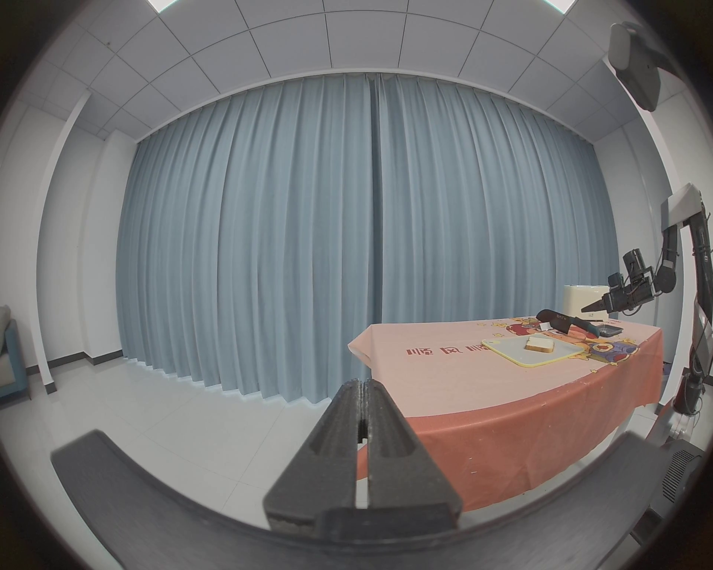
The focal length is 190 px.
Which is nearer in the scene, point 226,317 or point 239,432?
point 239,432

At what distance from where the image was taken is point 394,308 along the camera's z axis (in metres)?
1.247

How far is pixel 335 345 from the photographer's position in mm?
1248

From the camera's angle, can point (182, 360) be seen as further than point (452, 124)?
Yes

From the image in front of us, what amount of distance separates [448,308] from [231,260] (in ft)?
5.169

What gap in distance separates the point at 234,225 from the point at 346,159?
949mm

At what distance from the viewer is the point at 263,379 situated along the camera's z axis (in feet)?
4.152

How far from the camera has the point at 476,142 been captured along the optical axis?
121.1 cm

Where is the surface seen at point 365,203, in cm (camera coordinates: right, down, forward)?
(6.9, -53.1, 122.5)

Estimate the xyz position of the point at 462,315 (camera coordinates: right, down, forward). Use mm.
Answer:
(751, 222, 1247)

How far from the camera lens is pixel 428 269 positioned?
50.21 inches

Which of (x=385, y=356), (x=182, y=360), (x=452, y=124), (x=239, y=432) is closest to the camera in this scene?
(x=385, y=356)

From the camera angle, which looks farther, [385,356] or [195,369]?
[195,369]

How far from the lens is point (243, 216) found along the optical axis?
4.183ft

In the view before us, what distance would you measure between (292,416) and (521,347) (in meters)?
1.340

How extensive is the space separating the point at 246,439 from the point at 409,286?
1387 mm

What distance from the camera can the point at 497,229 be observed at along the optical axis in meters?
1.234

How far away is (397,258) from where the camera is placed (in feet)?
4.106

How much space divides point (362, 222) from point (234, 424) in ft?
5.133

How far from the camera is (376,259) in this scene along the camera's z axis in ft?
4.108

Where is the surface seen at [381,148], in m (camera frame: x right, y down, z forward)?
(0.189, -0.967, 1.216)

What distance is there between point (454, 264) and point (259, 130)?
6.247ft

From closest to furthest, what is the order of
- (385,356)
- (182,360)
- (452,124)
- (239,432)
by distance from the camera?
(385,356)
(239,432)
(452,124)
(182,360)
